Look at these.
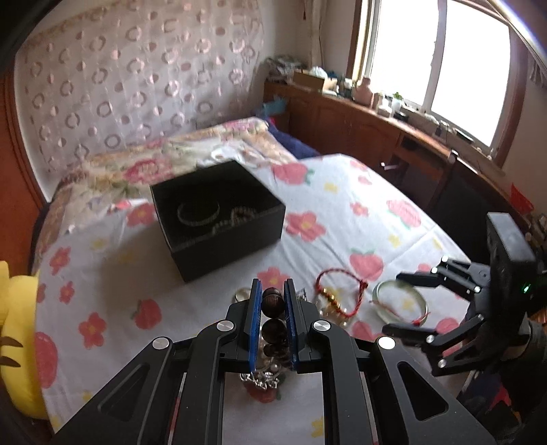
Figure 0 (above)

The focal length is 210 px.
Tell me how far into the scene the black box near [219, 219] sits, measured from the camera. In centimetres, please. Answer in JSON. {"estimate_cm": 27.4}
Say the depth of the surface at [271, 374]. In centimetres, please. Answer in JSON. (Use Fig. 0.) {"estimate_cm": 14.9}
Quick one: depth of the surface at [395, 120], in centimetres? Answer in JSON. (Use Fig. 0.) {"estimate_cm": 112.6}
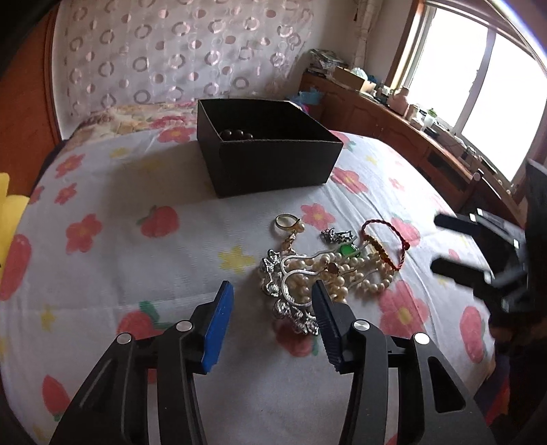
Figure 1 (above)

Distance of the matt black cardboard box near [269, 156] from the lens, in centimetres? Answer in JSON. {"estimate_cm": 17.1}
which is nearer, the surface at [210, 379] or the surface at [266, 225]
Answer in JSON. {"estimate": "surface at [210, 379]"}
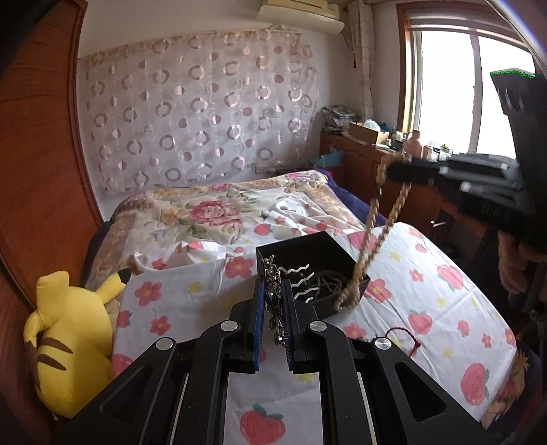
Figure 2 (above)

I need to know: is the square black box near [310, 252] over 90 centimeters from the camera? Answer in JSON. {"estimate": false}
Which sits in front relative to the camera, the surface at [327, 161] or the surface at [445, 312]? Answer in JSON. {"estimate": "surface at [445, 312]"}
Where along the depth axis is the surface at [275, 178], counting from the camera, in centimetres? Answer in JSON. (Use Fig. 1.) {"estimate_cm": 19.5}
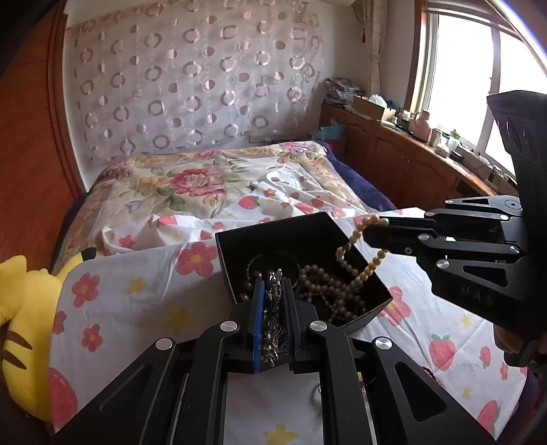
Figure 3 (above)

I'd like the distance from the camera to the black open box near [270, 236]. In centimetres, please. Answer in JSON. {"estimate_cm": 22.5}
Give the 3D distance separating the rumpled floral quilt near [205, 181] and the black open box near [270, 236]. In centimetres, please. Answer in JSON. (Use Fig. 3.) {"estimate_cm": 77.6}
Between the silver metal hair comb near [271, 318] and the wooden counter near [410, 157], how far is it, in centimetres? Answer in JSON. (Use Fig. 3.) {"estimate_cm": 149.6}
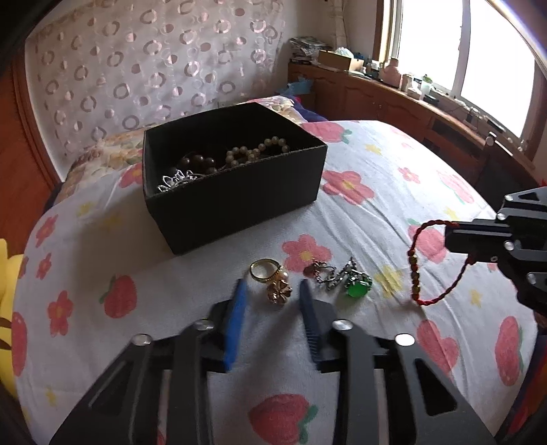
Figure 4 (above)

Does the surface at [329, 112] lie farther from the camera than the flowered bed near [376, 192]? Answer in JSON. {"estimate": true}
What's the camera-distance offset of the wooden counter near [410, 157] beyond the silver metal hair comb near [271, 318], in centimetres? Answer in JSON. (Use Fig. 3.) {"estimate_cm": 102.7}
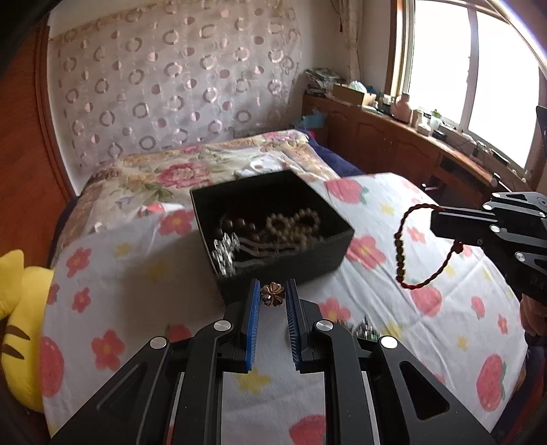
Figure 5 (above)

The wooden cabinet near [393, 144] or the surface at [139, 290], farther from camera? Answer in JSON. {"estimate": "wooden cabinet near [393, 144]"}
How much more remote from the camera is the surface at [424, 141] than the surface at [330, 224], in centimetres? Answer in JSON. {"estimate_cm": 75.0}
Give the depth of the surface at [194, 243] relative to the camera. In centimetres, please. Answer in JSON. {"estimate_cm": 23.7}
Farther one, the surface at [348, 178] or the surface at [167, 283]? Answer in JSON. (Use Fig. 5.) {"estimate": "surface at [348, 178]"}
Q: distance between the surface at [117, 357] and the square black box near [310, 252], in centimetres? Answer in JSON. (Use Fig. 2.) {"estimate_cm": 36.2}
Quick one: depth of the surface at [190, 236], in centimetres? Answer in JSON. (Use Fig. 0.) {"estimate_cm": 25.3}
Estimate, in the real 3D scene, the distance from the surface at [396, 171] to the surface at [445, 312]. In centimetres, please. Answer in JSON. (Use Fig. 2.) {"estimate_cm": 30.8}
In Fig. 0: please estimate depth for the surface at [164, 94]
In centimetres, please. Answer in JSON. {"estimate_cm": 137.0}
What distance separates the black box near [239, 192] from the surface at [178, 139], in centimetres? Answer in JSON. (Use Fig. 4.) {"estimate_cm": 12.2}
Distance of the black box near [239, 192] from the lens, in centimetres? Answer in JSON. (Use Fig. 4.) {"estimate_cm": 13.2}
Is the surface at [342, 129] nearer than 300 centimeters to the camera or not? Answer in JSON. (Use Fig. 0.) {"estimate": true}
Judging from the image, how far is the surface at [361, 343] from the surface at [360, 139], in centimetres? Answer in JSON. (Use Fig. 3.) {"estimate_cm": 182.0}
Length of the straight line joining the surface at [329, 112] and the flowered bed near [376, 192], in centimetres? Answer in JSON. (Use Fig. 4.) {"estimate_cm": 168.6}
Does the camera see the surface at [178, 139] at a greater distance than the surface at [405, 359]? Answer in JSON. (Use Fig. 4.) {"estimate": true}
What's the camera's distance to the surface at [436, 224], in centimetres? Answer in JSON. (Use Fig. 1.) {"estimate_cm": 16.9}
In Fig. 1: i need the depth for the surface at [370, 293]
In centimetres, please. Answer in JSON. {"estimate_cm": 15.4}
